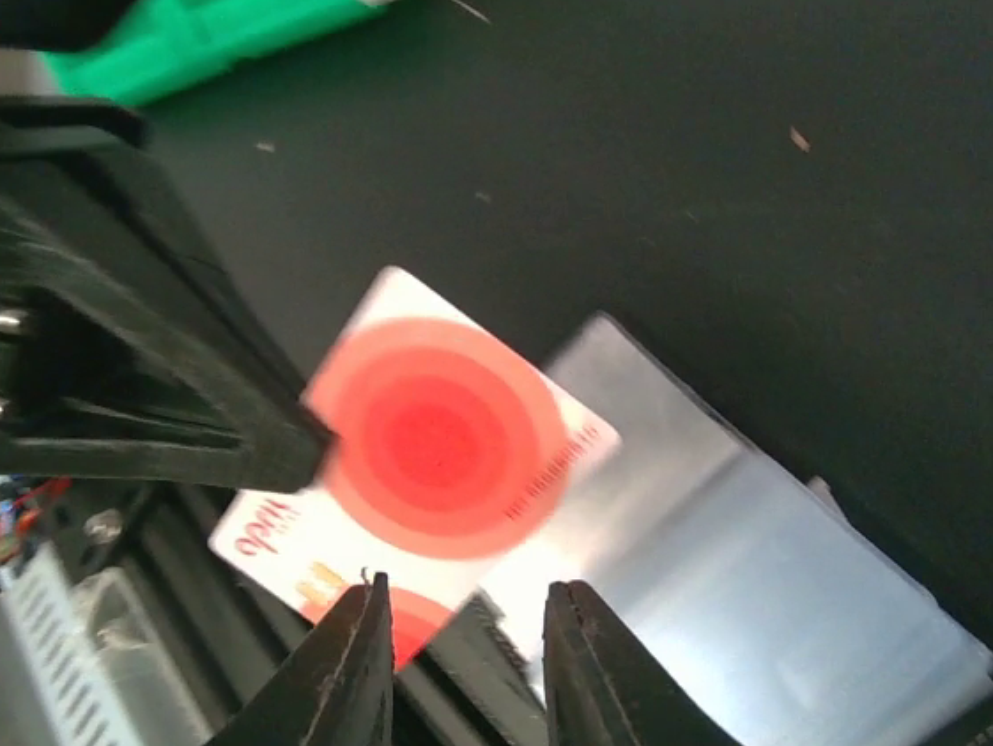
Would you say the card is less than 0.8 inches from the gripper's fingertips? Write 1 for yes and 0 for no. 0
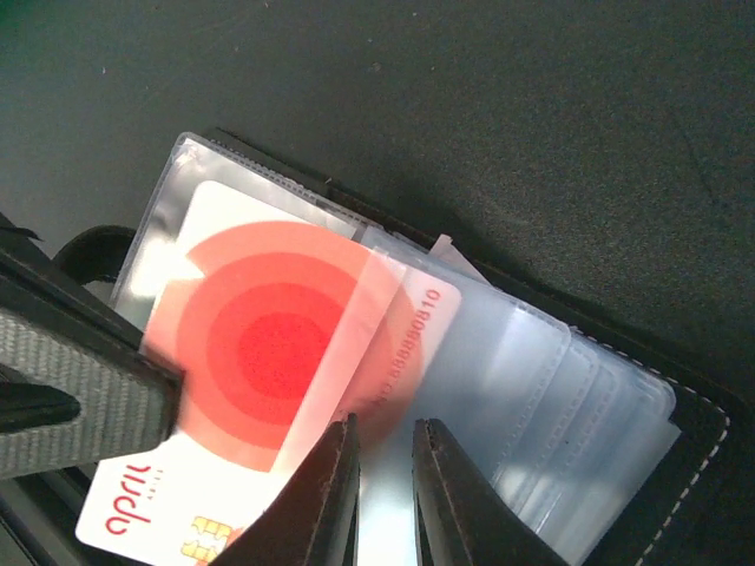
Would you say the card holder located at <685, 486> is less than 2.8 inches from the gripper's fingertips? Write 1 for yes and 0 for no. 1
